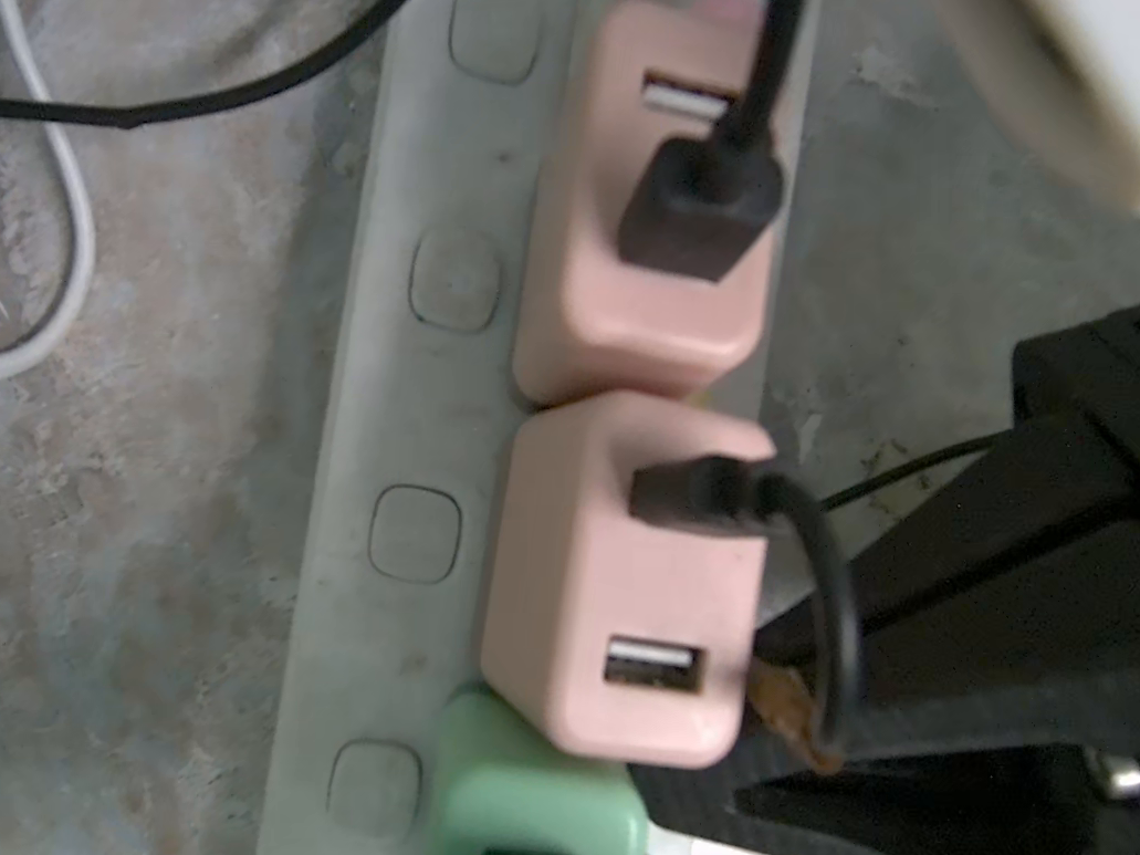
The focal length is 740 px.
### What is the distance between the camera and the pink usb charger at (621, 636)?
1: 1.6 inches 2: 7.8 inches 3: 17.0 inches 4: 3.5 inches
4

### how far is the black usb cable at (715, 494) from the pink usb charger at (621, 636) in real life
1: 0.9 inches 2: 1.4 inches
1

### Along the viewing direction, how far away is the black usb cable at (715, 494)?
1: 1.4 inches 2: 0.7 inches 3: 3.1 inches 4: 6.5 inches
3

